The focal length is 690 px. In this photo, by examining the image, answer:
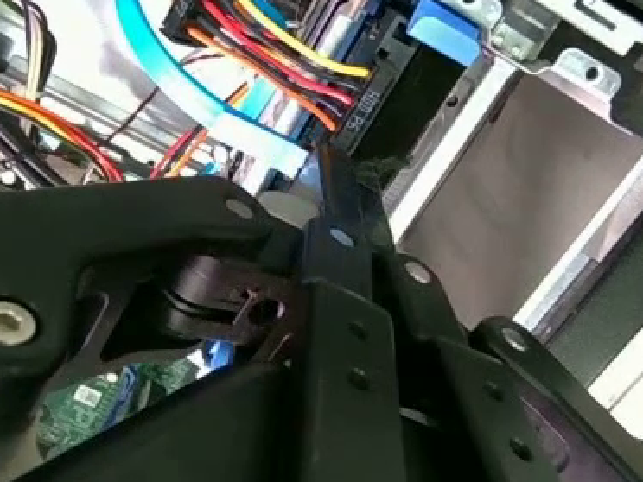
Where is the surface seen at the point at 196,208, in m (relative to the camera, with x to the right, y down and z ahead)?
(-0.020, -0.005, 0.107)

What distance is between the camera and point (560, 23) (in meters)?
0.166

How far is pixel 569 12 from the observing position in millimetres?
149

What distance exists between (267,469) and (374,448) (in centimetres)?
1.2

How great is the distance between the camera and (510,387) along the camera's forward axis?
9.8cm

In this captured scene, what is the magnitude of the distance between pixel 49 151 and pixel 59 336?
0.826ft

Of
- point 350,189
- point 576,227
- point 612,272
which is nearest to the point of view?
point 350,189

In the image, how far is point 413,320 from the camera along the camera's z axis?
11.1 centimetres

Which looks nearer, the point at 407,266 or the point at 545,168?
the point at 407,266

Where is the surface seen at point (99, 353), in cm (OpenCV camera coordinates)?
(-3.4, 1.7, 10.4)

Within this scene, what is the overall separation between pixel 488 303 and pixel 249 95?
113 mm

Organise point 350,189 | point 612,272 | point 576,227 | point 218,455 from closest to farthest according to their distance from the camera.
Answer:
point 218,455
point 350,189
point 612,272
point 576,227

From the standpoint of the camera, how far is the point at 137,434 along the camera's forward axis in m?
0.071

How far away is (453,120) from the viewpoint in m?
0.173

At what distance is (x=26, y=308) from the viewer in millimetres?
71

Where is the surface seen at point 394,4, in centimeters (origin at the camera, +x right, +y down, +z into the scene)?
(1.8, -5.8, 16.7)

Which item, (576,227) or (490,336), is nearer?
(490,336)

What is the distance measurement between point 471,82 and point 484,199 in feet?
0.404

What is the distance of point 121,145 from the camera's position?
32.7 centimetres

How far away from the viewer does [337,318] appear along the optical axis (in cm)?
9.4

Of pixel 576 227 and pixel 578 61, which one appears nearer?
pixel 578 61

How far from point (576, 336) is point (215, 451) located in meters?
0.130

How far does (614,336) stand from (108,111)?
9.60 inches
